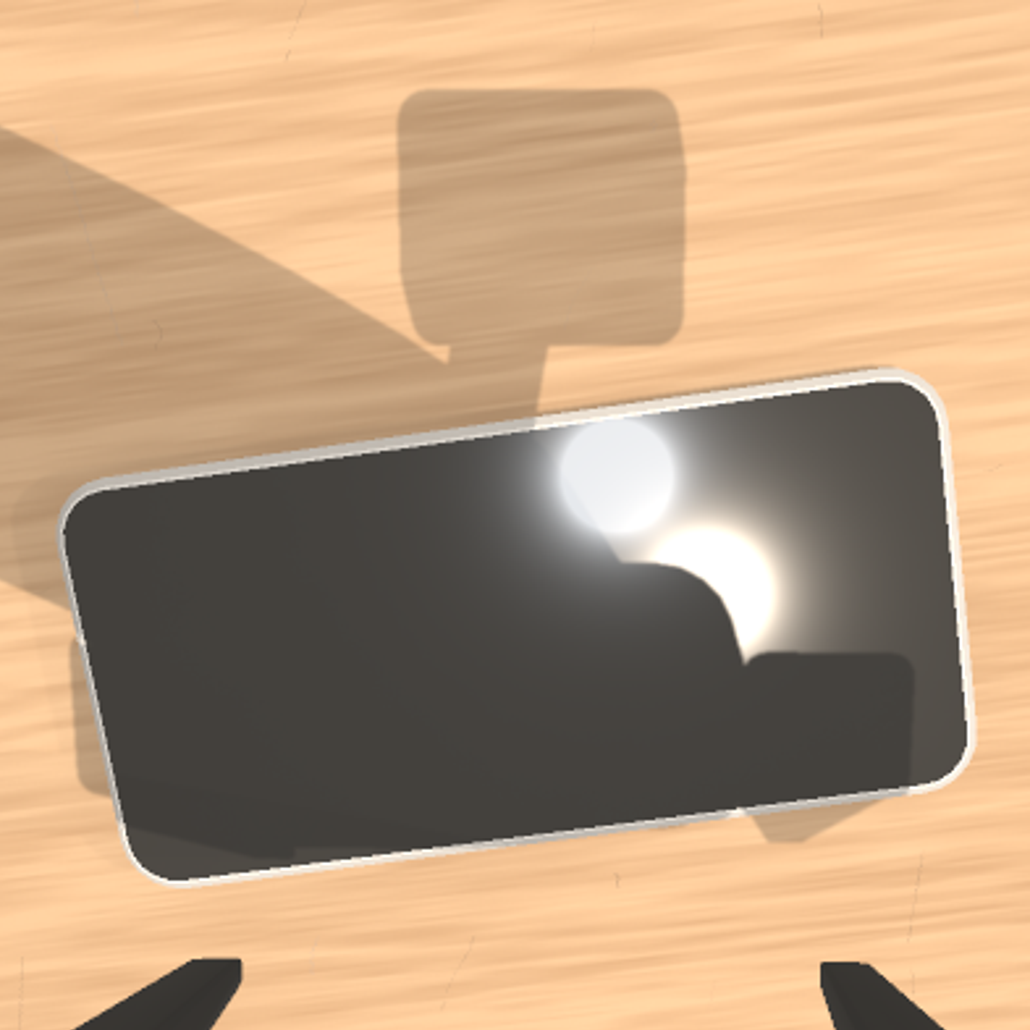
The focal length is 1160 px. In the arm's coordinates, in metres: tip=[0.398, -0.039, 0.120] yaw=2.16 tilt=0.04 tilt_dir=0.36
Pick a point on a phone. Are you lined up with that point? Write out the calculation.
Phone: pixel (525, 630)
Going straight down, the gripper lands at: (554, 856)
Offset right in the picture ~ -0.004 m
Offset up in the picture ~ 0.041 m
Picture right, in the arm's axes = (cos(yaw), sin(yaw)) = (cos(2.16), sin(2.16)) = (-0.556, 0.831)
Picture up, in the arm's axes = (-sin(yaw), cos(yaw)) = (-0.831, -0.556)
Move = offset right * picture right + offset up * picture up = -0.004 * (-0.556, 0.831) + 0.041 * (-0.831, -0.556) = (-0.032, -0.026) m
Target = tip + move = (0.398, -0.039) + (-0.032, -0.026) = (0.366, -0.065) m
Distance to move = sqrt((-0.032)**2 + (-0.026)**2) = 0.041 m
Lined up (within 0.02 m)? 0.041 >= 0.02, so no
